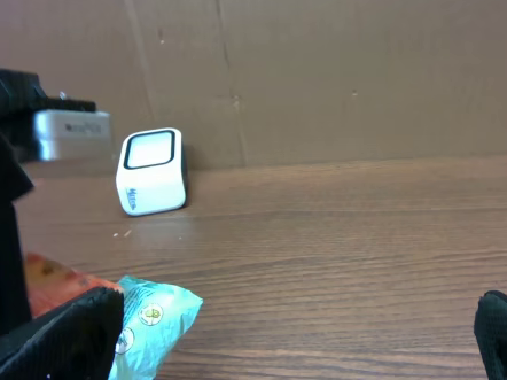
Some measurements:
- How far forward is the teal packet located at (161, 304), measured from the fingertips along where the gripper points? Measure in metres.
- That'd be 0.08m.
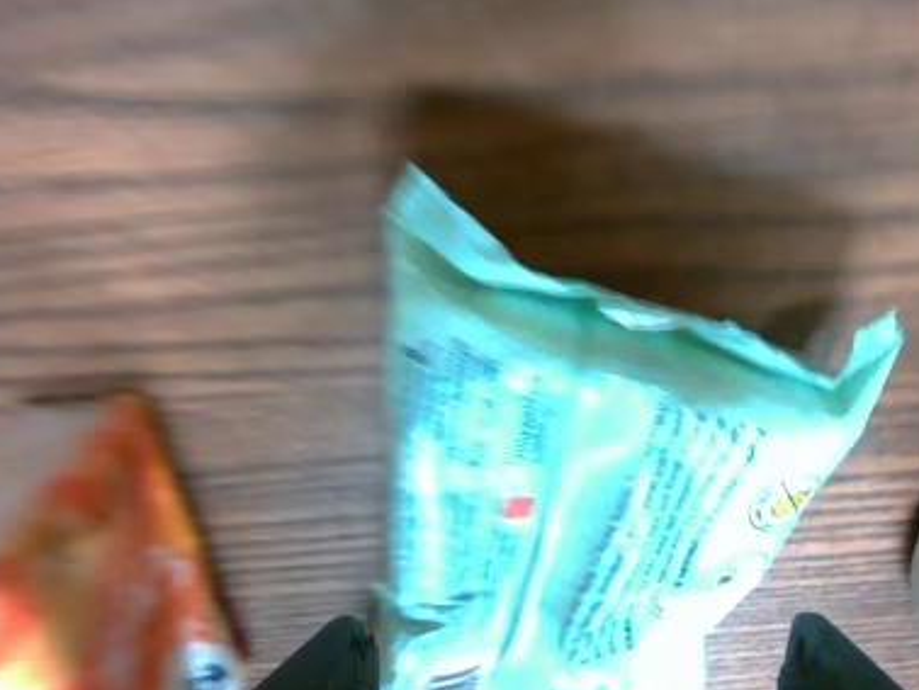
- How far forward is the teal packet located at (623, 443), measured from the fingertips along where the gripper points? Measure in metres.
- That'd be 0.03m.
